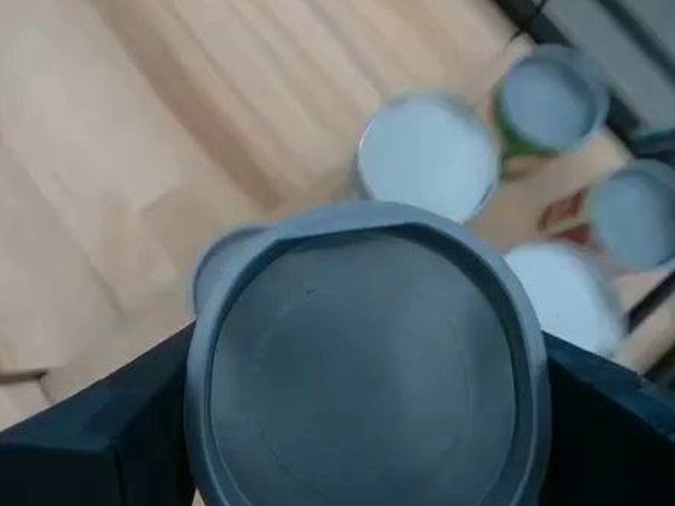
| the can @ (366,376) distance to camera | 9.1 centimetres. |
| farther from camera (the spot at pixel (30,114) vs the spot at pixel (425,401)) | The spot at pixel (30,114). |
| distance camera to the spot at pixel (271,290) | 9.2 centimetres. |
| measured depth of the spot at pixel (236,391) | 8.7 centimetres. |
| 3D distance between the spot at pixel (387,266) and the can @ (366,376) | 2.1 centimetres. |
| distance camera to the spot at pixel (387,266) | 9.4 centimetres. |
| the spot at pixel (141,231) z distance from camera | 34.7 centimetres. |
